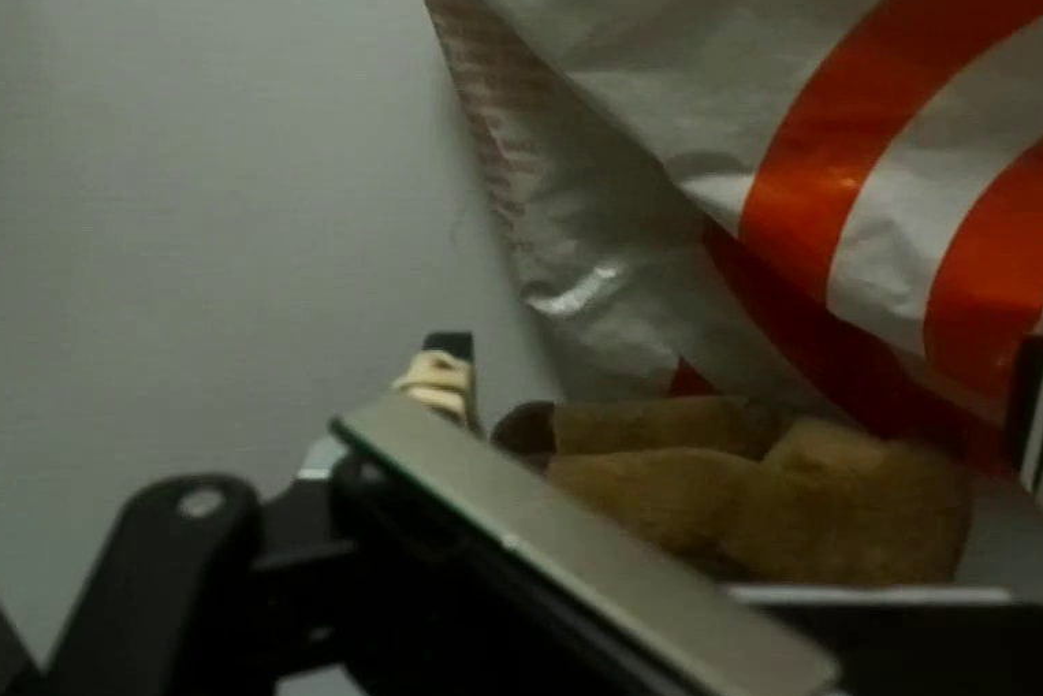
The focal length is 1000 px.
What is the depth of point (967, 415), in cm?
26.9
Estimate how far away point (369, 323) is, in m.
0.280
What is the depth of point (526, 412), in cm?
27.5
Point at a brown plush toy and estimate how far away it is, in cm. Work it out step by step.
Location: (762, 491)
Edge pixels: (497, 425), (961, 550)
Size in pixels = √((961 − 497)² + (550 − 425)²) = 481 px
Real size ≈ 12.1 cm
Distance from the camera = focal length × real size / size in pixels = 1000 × 12.1 / 481 = 25.2 cm
